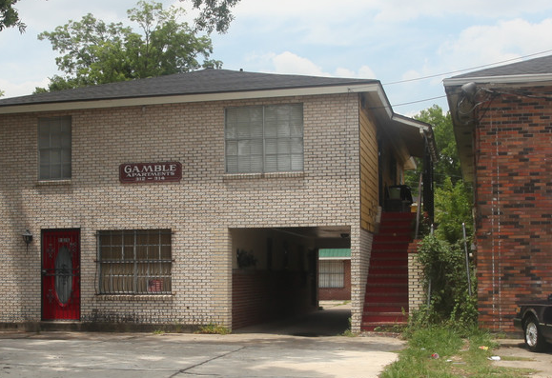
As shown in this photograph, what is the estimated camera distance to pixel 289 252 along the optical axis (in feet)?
82.7

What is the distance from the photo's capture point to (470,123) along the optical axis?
60.4 ft

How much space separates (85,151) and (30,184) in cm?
164

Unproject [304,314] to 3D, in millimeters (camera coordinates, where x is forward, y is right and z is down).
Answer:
(27132, 956, 4272)

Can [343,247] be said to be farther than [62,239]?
Yes

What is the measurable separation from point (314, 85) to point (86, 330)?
7643mm

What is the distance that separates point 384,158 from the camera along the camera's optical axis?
979 inches

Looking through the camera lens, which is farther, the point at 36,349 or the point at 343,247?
the point at 343,247

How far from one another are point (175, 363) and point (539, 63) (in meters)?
9.87

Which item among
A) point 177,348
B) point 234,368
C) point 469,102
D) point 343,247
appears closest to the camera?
point 234,368

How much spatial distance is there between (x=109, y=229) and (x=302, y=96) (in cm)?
544

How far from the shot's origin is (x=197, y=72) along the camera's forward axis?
2233 cm

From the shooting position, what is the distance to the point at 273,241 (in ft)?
74.4

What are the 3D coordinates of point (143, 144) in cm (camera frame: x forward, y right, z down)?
(1838, -309, -105)

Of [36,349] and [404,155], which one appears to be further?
[404,155]

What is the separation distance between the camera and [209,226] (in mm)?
17895

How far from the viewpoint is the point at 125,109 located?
60.6 ft

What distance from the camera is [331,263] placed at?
144ft

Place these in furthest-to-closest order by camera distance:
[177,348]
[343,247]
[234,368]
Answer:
[343,247], [177,348], [234,368]

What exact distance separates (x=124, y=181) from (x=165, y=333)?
367 cm

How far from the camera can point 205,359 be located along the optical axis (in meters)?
12.8

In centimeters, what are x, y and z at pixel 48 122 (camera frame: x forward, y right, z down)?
(1899, -554, -163)

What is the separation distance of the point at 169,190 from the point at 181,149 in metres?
0.98
